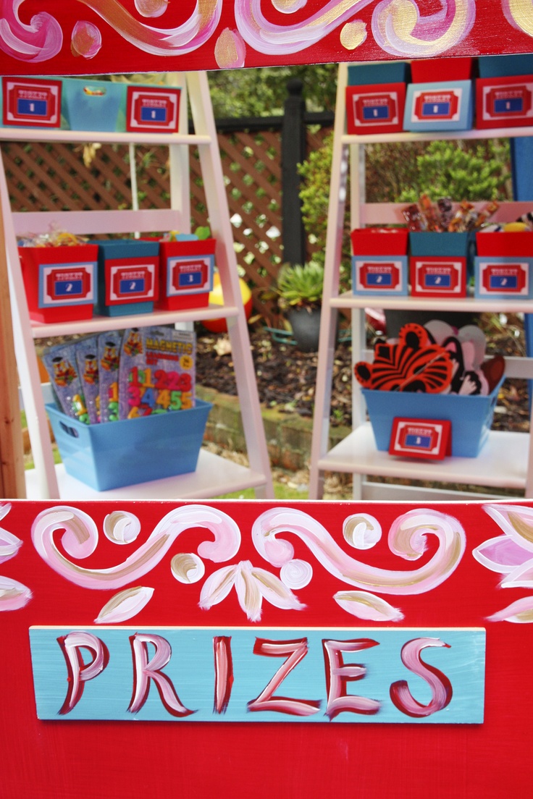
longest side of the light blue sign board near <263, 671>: 0.63 metres
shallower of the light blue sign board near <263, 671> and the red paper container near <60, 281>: the light blue sign board
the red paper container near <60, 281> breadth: 0.16 metres
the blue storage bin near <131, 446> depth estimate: 2.80 metres
